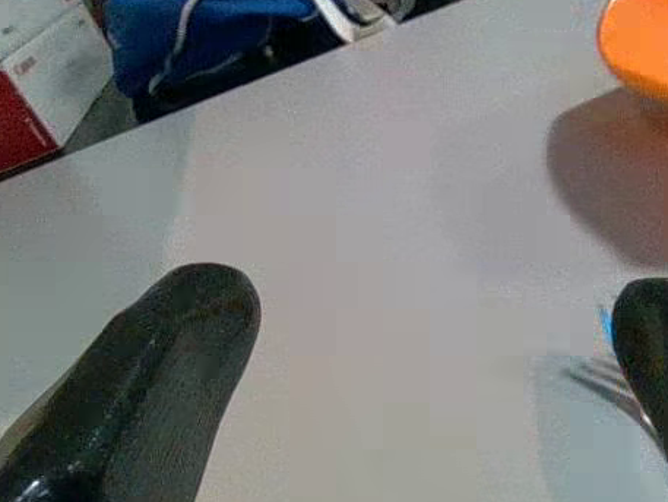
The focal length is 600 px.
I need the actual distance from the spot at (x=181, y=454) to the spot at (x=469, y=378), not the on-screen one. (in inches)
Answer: 7
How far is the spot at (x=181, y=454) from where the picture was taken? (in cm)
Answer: 8
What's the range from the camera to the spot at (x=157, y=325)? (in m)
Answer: 0.08
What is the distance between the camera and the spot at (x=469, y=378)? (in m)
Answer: 0.23
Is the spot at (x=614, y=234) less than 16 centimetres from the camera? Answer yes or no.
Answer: no
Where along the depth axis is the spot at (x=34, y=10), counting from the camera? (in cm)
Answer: 75
